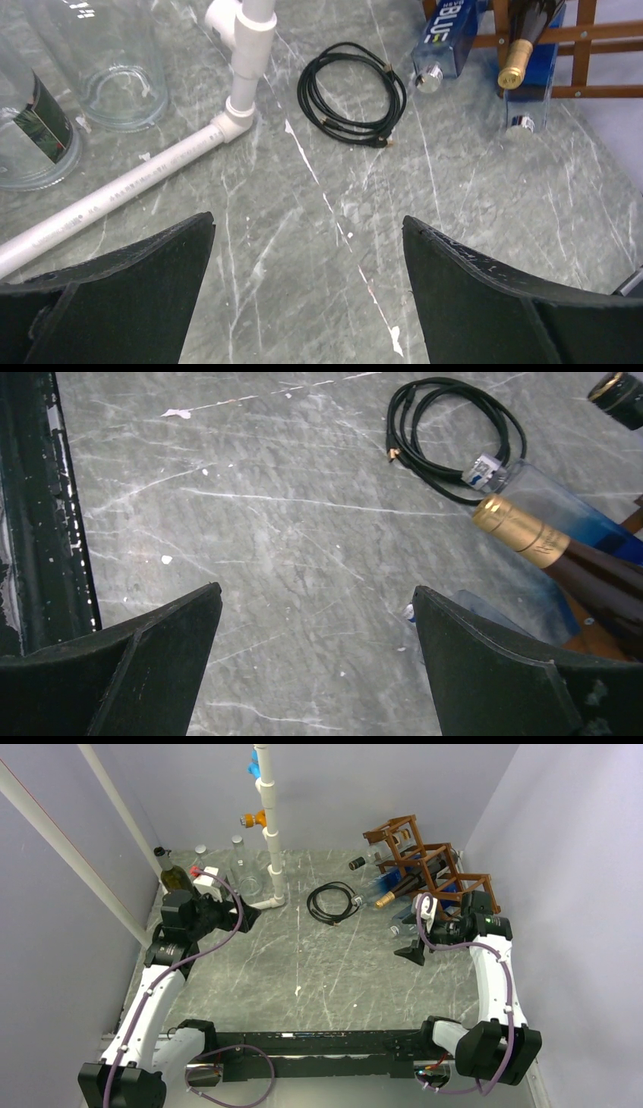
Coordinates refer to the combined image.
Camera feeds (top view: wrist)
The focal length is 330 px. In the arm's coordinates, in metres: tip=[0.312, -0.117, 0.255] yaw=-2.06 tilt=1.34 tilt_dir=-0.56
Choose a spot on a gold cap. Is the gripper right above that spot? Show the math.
Gold cap: pixel (518, 55)
Spot straight below the gripper: (252, 289)
Gap right in the picture ≈ 0.289 m
Gap up in the picture ≈ 0.279 m
Picture right, in the arm's axes = (cos(yaw), sin(yaw)) = (cos(-2.06), sin(-2.06)) = (-0.470, -0.883)
Picture up, in the arm's axes = (-sin(yaw), cos(yaw)) = (0.883, -0.470)
Move = gap right × picture right + gap up × picture up = 0.289 × (-0.470, -0.883) + 0.279 × (0.883, -0.470) = (0.111, -0.386) m
New position = tip + move = (0.312, -0.117) + (0.111, -0.386) = (0.423, -0.503) m
Distance to move = √(0.111² + (-0.386)²) = 0.402 m
Lined up (within 0.02 m)? 0.402 ≥ 0.02, so no
